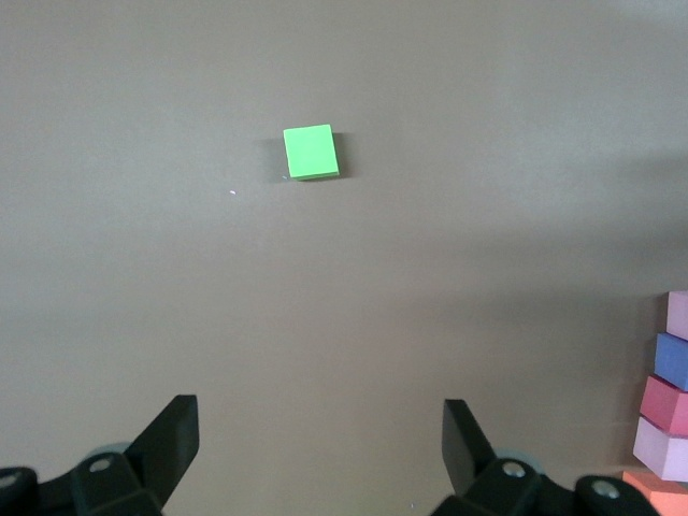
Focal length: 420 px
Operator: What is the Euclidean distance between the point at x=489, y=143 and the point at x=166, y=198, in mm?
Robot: 459mm
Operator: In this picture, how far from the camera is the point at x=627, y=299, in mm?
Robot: 602mm
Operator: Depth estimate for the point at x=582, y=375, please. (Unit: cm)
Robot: 61.9cm
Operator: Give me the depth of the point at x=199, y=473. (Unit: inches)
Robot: 25.5in
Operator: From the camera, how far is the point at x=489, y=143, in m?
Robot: 0.572m
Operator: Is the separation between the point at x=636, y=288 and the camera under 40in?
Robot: Yes
